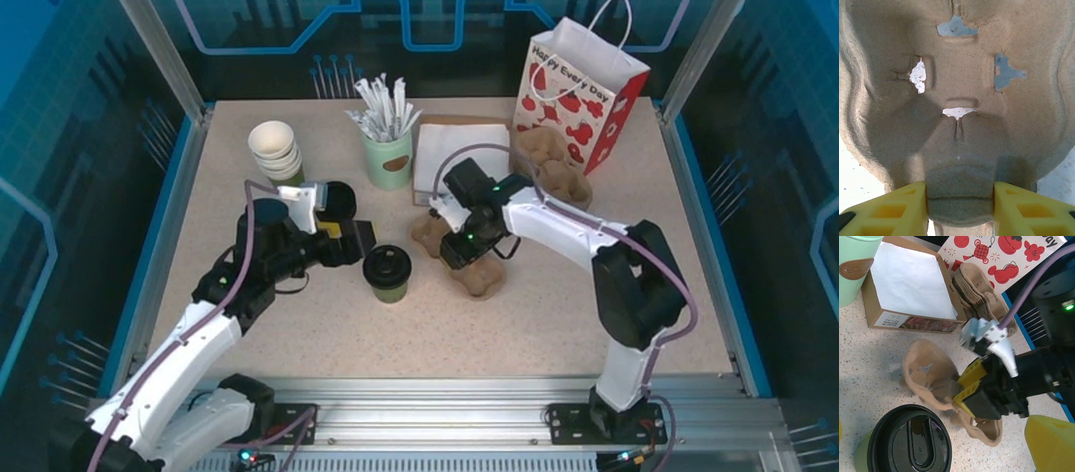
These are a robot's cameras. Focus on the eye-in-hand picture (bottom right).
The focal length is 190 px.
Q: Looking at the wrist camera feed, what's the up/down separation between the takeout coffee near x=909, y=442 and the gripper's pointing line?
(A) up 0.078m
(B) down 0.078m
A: B
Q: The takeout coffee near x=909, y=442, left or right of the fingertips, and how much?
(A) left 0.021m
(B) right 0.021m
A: A
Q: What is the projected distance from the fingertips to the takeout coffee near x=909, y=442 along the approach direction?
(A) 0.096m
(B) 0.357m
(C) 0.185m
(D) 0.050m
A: D
